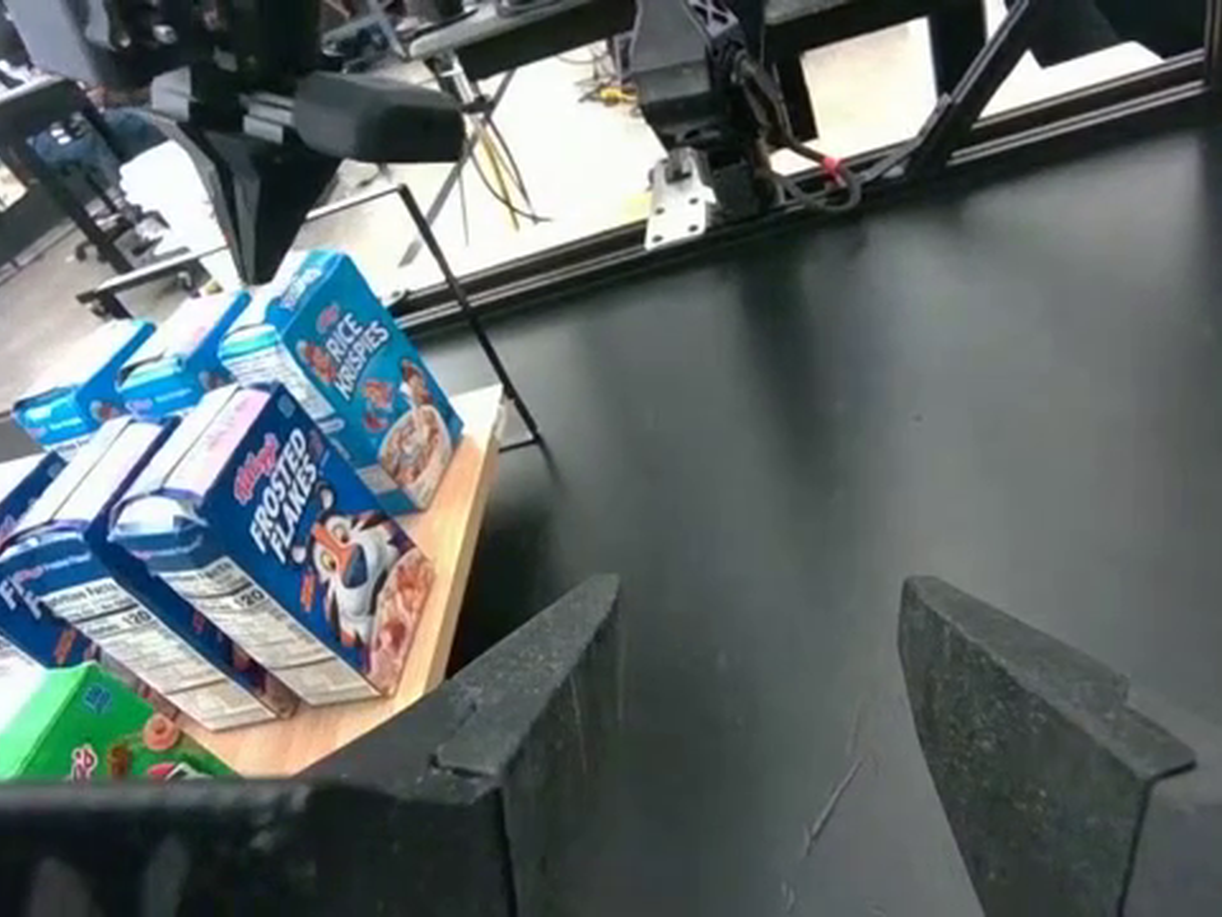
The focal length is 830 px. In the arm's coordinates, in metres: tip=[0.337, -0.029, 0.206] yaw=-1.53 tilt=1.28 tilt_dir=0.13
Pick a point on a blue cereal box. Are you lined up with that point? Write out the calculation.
Blue cereal box: at (98, 587)
Spot straight below the gripper: below the image
Offset right in the image ≈ -0.249 m
Offset up in the image ≈ 0.130 m
Image right, in the arm's axes = (cos(yaw), sin(yaw)) = (cos(-1.53), sin(-1.53)) = (0.041, -0.999)
Image up, in the arm's axes = (-sin(yaw), cos(yaw)) = (0.999, 0.041)
Move = offset right · image right + offset up · image up = -0.249 · (0.041, -0.999) + 0.130 · (0.999, 0.041) = (0.120, 0.254) m
Target = tip + move = (0.337, -0.029) + (0.120, 0.254) = (0.457, 0.225) m
Distance to move = √(0.120² + 0.254²) = 0.281 m
Lined up (within 0.02 m)? 0.281 ≥ 0.02, so no
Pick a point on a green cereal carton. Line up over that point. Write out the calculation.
Green cereal carton: at (57, 724)
Spot straight below the gripper: below the image
Offset right in the image ≈ -0.193 m
Offset up in the image ≈ 0.051 m
Image right, in the arm's axes = (cos(yaw), sin(yaw)) = (cos(-1.53), sin(-1.53)) = (0.041, -0.999)
Image up, in the arm's axes = (-sin(yaw), cos(yaw)) = (0.999, 0.041)
Move = offset right · image right + offset up · image up = -0.193 · (0.041, -0.999) + 0.051 · (0.999, 0.041) = (0.043, 0.195) m
Target = tip + move = (0.337, -0.029) + (0.043, 0.195) = (0.380, 0.166) m
Distance to move = √(0.043² + 0.195²) = 0.200 m
Lined up already (within 0.02 m)? 0.200 ≥ 0.02, so no
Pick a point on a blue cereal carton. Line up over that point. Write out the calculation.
Blue cereal carton: at (255, 523)
Spot straight below the gripper: below the image
Offset right in the image ≈ -0.186 m
Offset up in the image ≈ 0.142 m
Image right, in the arm's axes = (cos(yaw), sin(yaw)) = (cos(-1.53), sin(-1.53)) = (0.041, -0.999)
Image up, in the arm's axes = (-sin(yaw), cos(yaw)) = (0.999, 0.041)
Move = offset right · image right + offset up · image up = -0.186 · (0.041, -0.999) + 0.142 · (0.999, 0.041) = (0.134, 0.192) m
Target = tip + move = (0.337, -0.029) + (0.134, 0.192) = (0.471, 0.163) m
Distance to move = √(0.134² + 0.192²) = 0.234 m
Lined up already (within 0.02 m)? 0.234 ≥ 0.02, so no
